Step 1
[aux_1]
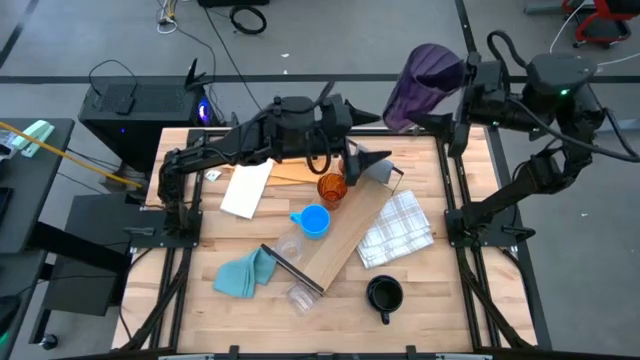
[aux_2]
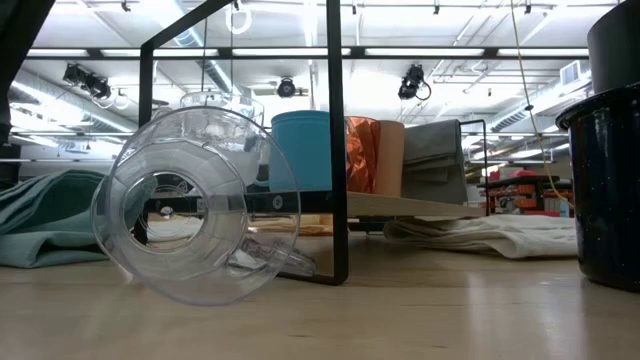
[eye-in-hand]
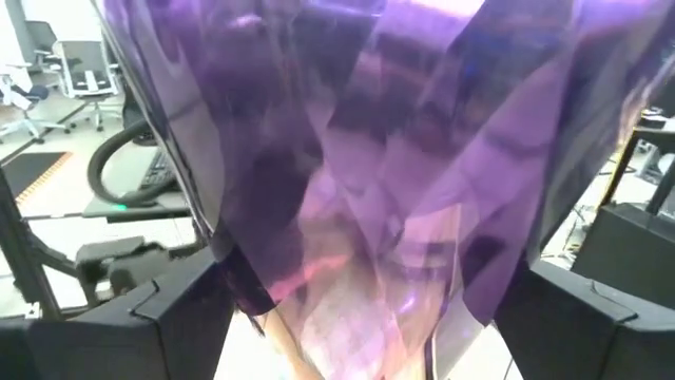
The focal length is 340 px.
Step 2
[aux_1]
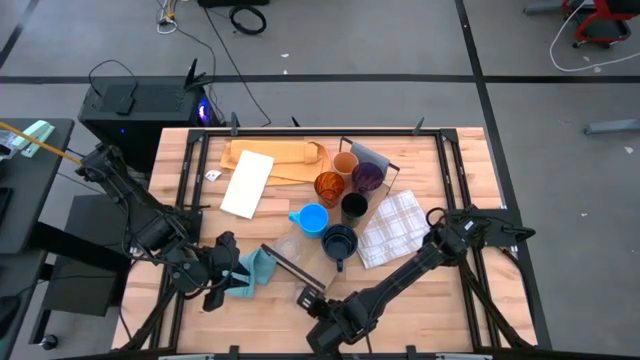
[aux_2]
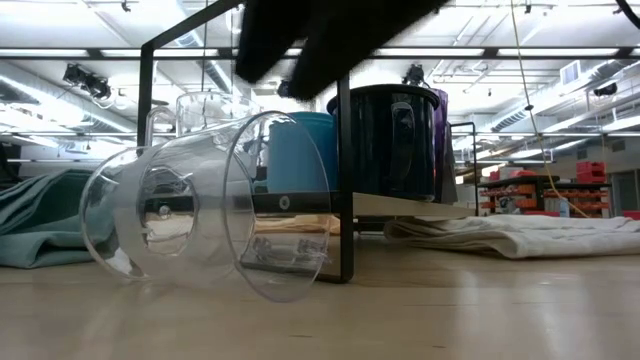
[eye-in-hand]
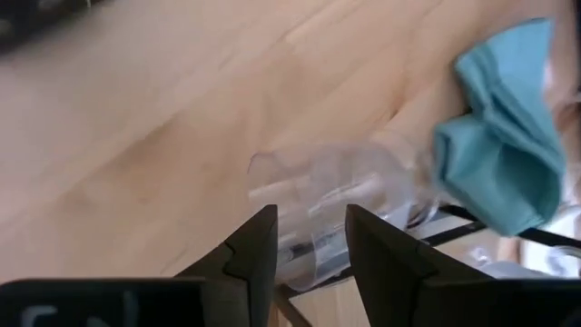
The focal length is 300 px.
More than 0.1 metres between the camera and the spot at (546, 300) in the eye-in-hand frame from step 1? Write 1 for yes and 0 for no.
0
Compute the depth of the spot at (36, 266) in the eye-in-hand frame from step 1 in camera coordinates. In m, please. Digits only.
0.641
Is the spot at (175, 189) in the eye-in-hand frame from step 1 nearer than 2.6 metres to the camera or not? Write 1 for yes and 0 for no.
1
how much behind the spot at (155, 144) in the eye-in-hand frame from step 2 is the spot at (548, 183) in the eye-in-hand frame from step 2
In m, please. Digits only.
0.080
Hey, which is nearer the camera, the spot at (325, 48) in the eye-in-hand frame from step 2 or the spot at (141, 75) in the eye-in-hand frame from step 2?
spot at (141, 75) in the eye-in-hand frame from step 2
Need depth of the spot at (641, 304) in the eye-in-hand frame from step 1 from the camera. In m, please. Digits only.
0.067
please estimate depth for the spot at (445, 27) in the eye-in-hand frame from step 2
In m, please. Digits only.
0.235
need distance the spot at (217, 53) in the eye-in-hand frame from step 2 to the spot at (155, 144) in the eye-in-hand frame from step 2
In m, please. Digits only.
0.059
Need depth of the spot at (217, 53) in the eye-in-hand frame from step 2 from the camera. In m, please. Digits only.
0.160
